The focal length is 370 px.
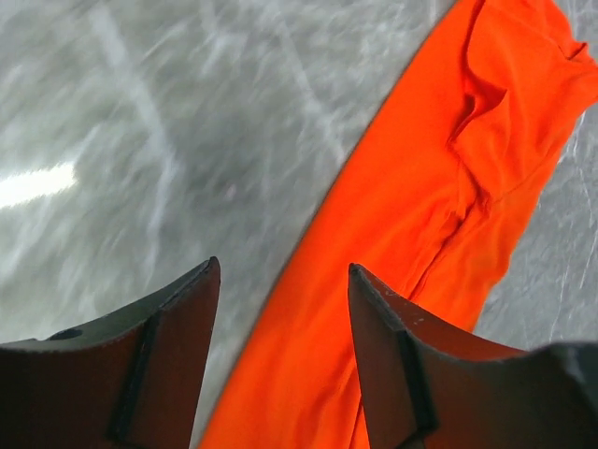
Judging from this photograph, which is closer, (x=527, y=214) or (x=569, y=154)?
(x=527, y=214)

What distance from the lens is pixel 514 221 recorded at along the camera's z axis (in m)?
0.369

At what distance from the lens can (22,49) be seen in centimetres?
19.0

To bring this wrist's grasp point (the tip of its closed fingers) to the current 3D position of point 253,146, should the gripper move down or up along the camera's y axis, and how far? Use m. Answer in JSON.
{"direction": "up", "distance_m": 0.073}

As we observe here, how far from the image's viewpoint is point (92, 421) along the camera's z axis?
64mm

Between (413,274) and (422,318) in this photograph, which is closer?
(422,318)

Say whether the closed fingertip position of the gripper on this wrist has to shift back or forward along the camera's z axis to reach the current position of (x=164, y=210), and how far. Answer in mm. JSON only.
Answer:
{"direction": "forward", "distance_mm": 83}

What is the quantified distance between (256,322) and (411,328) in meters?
0.202

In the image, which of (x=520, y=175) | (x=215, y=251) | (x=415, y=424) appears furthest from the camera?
(x=520, y=175)

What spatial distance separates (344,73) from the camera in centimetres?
27.9

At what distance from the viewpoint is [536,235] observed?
1.379 ft

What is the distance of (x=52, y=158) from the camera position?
20.1 centimetres

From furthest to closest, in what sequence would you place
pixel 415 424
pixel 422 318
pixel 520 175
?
pixel 520 175 → pixel 422 318 → pixel 415 424

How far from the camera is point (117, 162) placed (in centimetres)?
21.6

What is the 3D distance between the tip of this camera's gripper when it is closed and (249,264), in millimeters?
117

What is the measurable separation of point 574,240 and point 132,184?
0.514 meters

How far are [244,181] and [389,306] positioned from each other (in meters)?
0.175

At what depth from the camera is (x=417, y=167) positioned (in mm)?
311

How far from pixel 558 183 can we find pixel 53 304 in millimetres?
510

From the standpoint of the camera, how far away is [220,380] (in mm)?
263

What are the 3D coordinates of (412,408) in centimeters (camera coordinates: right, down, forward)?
(2.1, 3.4, 6.7)

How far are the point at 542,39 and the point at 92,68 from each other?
0.386 m

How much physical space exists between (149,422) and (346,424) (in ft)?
0.911

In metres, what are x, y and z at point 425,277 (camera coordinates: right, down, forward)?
(0.117, 0.046, 0.333)

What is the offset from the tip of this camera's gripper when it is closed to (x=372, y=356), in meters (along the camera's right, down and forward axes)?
(0.027, 0.019, -0.047)

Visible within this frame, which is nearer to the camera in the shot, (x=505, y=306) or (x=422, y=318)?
(x=422, y=318)

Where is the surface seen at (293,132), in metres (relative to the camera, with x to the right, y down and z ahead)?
(-0.003, -0.069, 0.266)
